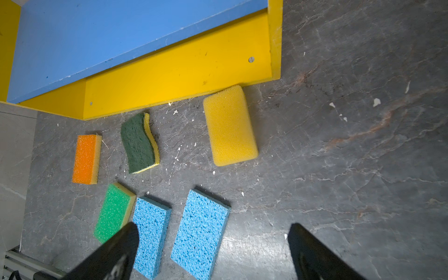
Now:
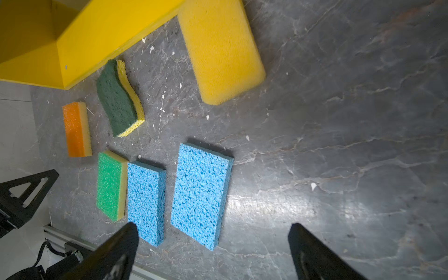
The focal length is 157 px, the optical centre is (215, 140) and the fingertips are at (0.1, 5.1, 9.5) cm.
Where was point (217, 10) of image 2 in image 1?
[231, 108]
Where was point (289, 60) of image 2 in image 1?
[274, 148]
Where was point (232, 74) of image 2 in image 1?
[237, 151]
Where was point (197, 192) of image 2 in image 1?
[198, 232]
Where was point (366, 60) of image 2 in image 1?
[317, 160]
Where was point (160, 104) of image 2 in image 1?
[175, 154]
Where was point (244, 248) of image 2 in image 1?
out of view
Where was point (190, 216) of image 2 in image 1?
[189, 252]
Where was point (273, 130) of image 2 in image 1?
[261, 192]
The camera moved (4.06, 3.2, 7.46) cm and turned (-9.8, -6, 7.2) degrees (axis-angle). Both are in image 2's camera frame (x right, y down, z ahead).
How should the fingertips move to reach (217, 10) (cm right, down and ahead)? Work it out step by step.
In image 1: (231, 108)
Lens distortion: small, but non-square pixels can throw off triangulation
Depth ≈ 16.1 cm
Right of the camera ≈ 0.2 cm
Down from the camera ≈ -12.4 cm
From the fingertips = (right, down, depth) − fingertips = (0.2, -12.4, 16.1) − (0.1, 5.1, 9.5) = (0.1, -17.5, 6.6) cm
Between the fingers? no
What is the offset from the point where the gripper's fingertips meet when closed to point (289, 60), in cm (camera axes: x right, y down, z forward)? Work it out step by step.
In image 1: (274, 148)
Lens distortion: small, but non-square pixels can throw off triangulation
Depth ≈ 15.8 cm
Right of the camera ≈ 7.4 cm
Down from the camera ≈ -7.5 cm
From the fingertips = (right, down, depth) − fingertips = (7.4, -7.5, 15.8) − (0.1, 5.1, 9.5) = (7.3, -12.6, 6.3) cm
Between the fingers? no
